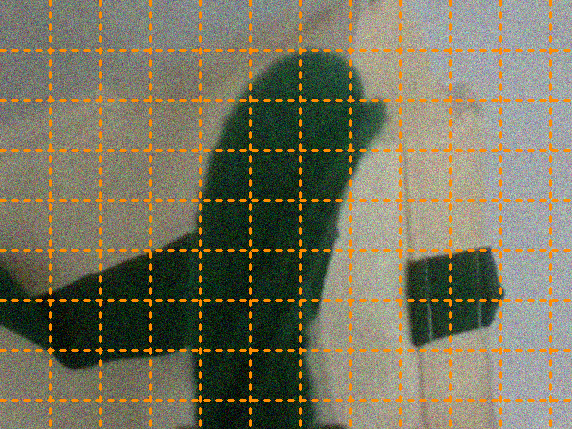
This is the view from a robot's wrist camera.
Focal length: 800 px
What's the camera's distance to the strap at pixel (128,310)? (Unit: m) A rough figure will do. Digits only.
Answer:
0.39
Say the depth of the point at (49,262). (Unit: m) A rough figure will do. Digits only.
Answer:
0.41
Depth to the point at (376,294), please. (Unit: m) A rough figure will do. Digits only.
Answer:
0.42
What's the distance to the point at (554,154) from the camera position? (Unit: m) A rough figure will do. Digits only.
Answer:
0.48
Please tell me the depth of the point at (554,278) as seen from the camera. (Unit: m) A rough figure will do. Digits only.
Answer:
0.47
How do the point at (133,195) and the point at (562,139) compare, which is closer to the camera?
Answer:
point at (133,195)
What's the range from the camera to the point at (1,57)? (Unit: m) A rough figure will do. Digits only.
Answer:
0.46
